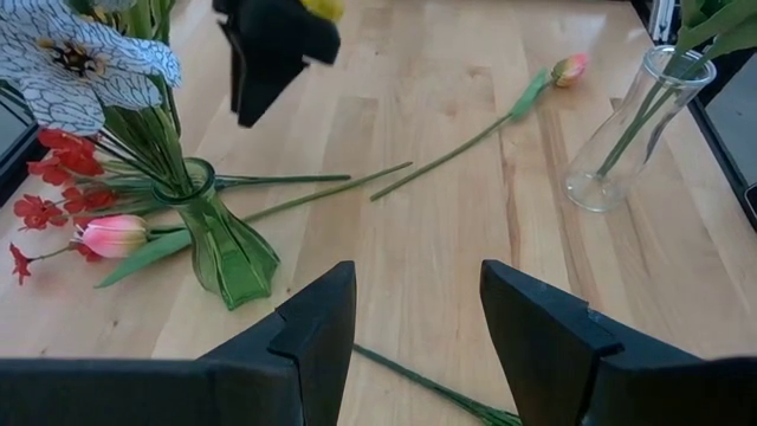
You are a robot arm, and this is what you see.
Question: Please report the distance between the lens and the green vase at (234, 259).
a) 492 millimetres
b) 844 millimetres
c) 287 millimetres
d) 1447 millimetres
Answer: c

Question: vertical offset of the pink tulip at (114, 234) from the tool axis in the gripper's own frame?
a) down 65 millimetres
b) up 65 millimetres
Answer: a

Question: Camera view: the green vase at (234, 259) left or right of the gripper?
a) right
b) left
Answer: b

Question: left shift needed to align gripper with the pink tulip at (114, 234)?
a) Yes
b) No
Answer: a

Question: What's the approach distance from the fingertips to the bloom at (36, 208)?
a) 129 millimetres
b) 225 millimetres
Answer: b

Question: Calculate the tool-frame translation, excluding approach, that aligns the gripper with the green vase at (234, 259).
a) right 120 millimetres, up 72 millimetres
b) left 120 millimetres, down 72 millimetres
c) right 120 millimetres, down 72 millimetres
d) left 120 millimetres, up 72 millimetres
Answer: b

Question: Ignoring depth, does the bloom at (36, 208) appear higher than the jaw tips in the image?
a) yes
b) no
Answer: a

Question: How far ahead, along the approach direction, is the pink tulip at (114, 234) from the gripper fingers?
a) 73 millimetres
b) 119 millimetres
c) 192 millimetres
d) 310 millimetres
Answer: c

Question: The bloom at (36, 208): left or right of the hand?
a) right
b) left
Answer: b

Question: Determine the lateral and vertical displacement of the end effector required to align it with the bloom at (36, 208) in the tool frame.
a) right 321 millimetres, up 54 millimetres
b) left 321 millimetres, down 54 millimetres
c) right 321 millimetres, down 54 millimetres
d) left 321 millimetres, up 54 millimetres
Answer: b

